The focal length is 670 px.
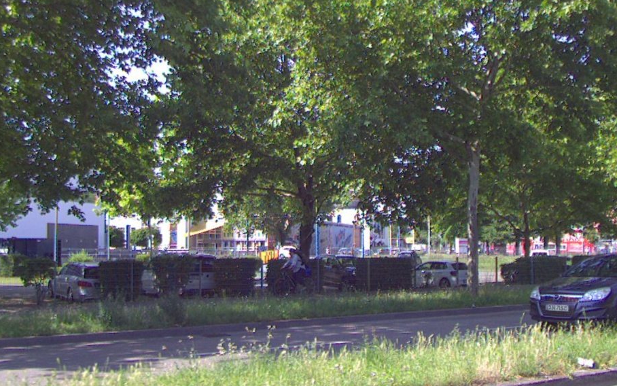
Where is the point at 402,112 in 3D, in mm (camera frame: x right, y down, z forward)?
(2677, -2222, 19736)

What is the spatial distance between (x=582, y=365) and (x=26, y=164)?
58.7ft

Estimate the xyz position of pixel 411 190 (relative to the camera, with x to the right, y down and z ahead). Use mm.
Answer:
(4125, -64, 27653)

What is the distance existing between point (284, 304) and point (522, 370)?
895cm

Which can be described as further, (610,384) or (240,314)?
(240,314)

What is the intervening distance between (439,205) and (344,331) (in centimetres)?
2212

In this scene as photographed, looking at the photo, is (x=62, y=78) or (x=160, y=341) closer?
(x=160, y=341)

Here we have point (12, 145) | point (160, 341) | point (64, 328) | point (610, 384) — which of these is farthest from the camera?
point (12, 145)

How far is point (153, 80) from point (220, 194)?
13474 mm

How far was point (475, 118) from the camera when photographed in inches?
794

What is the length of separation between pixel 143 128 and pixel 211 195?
5595 mm

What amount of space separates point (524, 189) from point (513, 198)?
6679 millimetres

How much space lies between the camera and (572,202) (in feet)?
120

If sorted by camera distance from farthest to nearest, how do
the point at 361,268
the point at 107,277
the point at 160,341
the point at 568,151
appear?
the point at 568,151 > the point at 361,268 > the point at 107,277 > the point at 160,341

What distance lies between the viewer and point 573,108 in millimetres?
22406

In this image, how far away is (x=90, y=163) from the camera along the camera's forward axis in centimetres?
2546

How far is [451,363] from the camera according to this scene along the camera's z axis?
639 centimetres

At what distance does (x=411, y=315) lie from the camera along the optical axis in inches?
613

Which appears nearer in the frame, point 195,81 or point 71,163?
point 195,81

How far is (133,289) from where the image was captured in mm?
22311

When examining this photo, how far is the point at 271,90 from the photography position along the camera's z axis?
23.8 meters

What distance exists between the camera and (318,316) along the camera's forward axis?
14792 millimetres

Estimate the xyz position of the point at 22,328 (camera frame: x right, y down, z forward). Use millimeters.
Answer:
(-5150, 2334, 11566)
